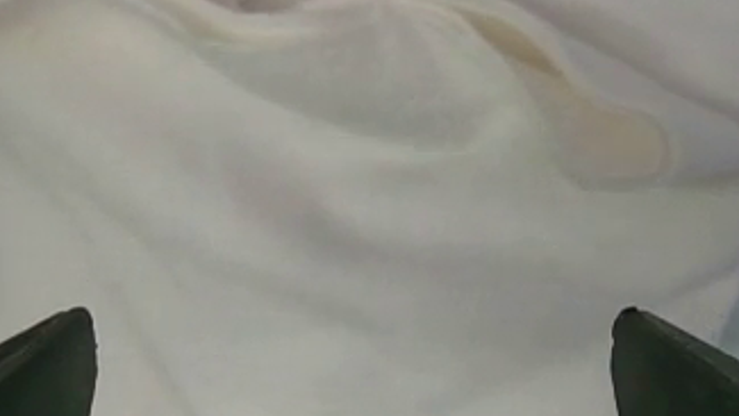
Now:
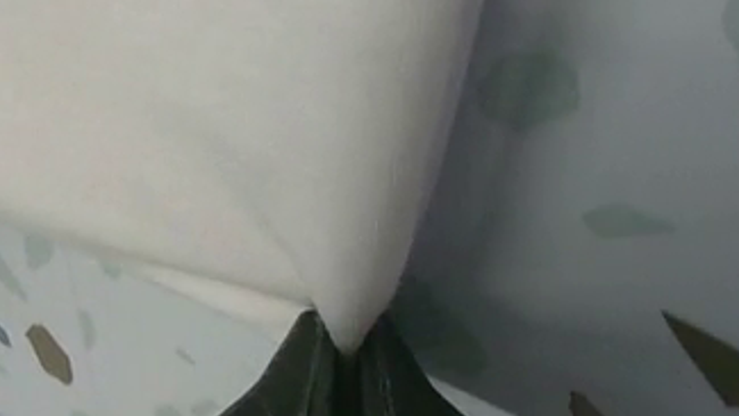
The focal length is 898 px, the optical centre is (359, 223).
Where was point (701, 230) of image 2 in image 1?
out of view
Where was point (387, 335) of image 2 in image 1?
on the gripper
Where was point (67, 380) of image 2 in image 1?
out of view
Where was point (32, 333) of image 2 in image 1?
out of view
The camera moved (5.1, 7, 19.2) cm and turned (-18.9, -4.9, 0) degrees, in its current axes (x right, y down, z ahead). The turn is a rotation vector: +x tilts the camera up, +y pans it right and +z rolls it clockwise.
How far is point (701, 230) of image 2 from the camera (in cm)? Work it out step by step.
In image 1: out of view, so can't triangulate
Depth ≈ 10.9 cm
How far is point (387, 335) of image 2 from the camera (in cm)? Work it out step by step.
In image 1: it moves with the camera, so can't triangulate
Depth ≈ 12.7 cm
